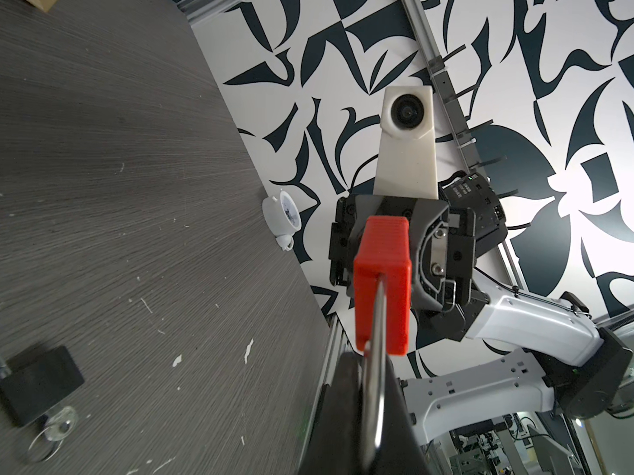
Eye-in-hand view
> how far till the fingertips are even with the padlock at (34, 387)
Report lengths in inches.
About 1.9in, forward only.
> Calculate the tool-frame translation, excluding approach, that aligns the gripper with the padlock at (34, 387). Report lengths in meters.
Shift 0.191m to the left and 0.079m down.
